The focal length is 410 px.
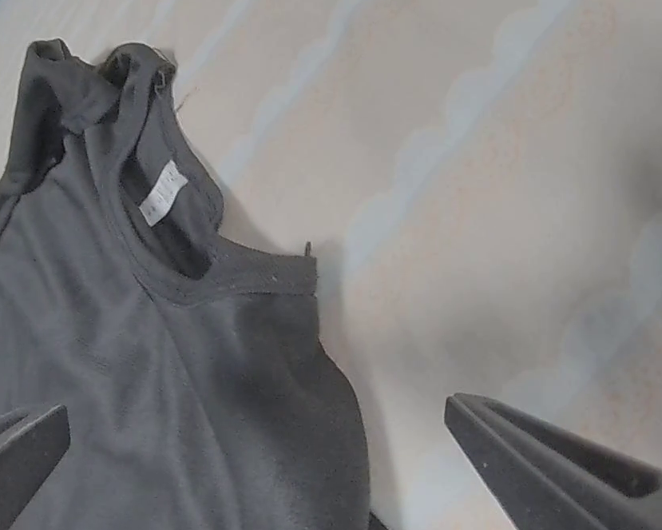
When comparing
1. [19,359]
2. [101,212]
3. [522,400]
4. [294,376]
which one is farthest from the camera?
[19,359]

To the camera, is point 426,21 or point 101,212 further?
point 101,212

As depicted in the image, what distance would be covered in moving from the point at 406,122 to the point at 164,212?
0.122 metres

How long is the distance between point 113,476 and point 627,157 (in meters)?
0.241

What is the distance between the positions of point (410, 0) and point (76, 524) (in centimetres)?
30.5

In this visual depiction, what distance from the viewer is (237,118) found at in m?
0.184

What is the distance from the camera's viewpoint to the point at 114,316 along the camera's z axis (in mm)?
194

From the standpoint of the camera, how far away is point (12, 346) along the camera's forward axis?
0.246 meters

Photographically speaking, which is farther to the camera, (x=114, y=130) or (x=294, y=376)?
(x=114, y=130)

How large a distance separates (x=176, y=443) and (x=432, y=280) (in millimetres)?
119

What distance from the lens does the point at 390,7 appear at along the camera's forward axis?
153 millimetres

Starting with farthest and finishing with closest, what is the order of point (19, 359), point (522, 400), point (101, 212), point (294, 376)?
point (19, 359), point (101, 212), point (294, 376), point (522, 400)

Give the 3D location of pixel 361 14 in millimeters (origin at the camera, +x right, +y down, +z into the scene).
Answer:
(17, -106, 160)

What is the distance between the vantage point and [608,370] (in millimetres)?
104

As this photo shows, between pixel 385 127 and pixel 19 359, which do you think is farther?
pixel 19 359

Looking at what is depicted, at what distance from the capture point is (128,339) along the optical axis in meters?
0.186

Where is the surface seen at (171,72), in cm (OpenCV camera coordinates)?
(-9.3, -11.4, 21.6)

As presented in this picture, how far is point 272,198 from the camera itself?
16.7cm

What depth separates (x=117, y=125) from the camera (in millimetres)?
222

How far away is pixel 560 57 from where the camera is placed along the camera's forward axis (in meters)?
0.120

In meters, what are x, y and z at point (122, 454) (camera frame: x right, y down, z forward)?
(-0.095, 0.094, 0.175)

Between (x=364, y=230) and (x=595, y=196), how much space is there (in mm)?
73

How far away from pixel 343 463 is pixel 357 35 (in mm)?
160
